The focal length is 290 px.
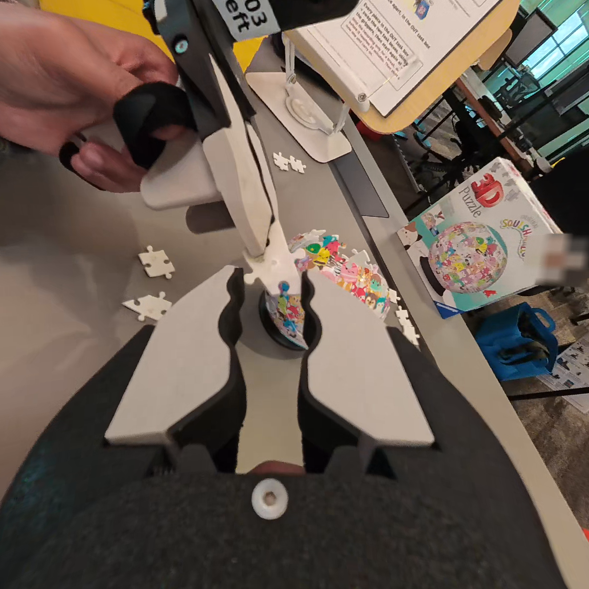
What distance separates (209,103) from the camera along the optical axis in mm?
124

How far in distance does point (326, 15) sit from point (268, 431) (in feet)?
1.037

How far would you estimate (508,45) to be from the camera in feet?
6.826

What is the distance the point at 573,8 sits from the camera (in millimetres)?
4308

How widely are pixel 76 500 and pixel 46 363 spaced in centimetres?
21.8

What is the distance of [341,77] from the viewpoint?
1.447 feet

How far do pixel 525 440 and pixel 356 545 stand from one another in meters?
0.645

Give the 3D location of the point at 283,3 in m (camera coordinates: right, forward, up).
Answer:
(-0.008, 0.165, 0.163)

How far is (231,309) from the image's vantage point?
9.9 cm

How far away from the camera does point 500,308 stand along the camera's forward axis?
96.15 inches

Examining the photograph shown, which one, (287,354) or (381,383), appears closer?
(381,383)

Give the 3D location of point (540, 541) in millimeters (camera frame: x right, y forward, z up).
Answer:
(40, 51, -41)

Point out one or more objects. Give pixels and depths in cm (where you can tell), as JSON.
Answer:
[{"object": "counter", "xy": [37, 287], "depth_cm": 22.4}, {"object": "puzzle ball", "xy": [343, 279]}]

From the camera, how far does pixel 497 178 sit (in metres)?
0.470

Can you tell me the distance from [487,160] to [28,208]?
2.655 m

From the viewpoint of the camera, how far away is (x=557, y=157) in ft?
10.926

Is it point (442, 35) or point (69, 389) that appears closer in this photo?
point (69, 389)
